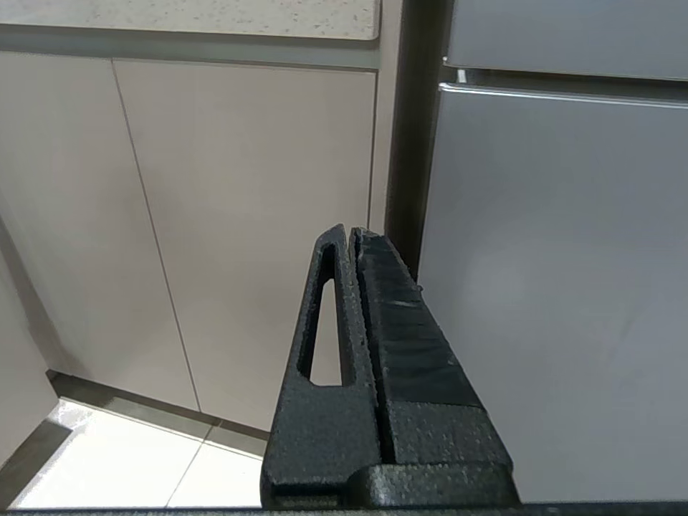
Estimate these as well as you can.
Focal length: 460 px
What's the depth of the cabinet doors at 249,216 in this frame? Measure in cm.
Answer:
59.4
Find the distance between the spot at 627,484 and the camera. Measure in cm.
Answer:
55.7
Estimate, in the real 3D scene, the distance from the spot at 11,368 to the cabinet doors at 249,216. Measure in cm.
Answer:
56.0
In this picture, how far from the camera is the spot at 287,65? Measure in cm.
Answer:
47.6
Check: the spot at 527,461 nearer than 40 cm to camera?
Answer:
No.
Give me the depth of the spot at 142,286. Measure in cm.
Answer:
72.4
